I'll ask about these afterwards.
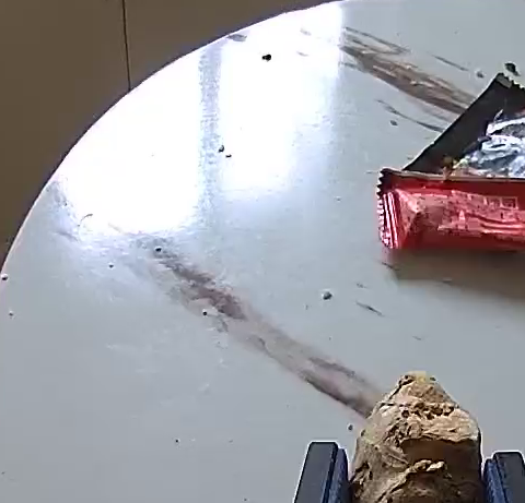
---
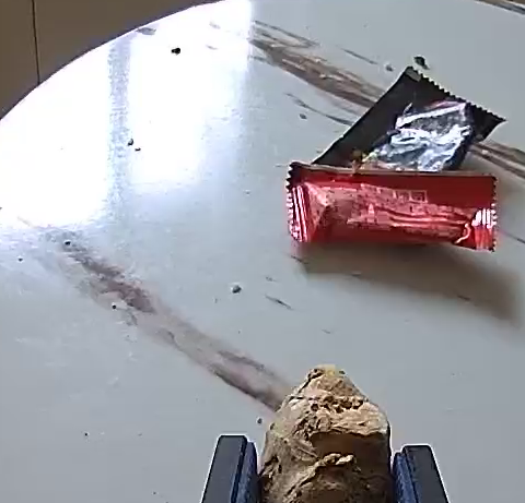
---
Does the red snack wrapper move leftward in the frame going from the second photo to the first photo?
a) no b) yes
a
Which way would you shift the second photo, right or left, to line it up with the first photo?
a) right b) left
a
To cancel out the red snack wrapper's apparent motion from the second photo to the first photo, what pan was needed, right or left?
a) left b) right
b
